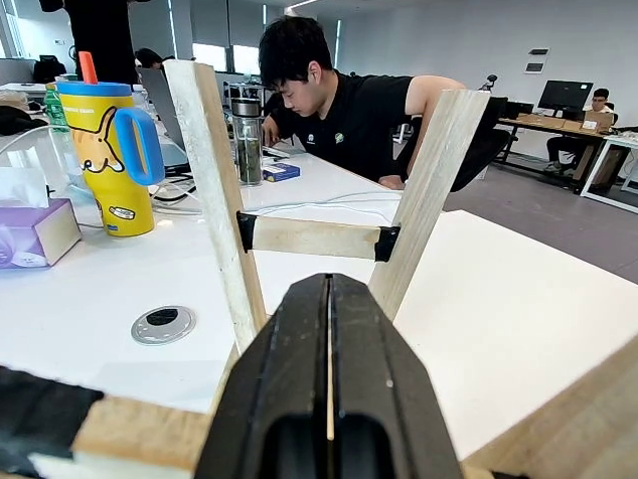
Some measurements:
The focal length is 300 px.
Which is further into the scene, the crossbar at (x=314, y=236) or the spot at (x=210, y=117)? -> the crossbar at (x=314, y=236)
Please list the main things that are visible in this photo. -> The photo shows a wooden frame with black tape, a black gripper, a cup with a straw, a tissue box, a clear bottle, white tables, a monitor and several people.
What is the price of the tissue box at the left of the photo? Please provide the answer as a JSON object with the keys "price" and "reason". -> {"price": null, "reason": "The price cannot be determined from the photo."}
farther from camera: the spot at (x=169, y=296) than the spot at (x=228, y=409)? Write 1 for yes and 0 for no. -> 1
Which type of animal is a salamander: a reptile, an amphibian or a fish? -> An amphibian.
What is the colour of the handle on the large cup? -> Blue.
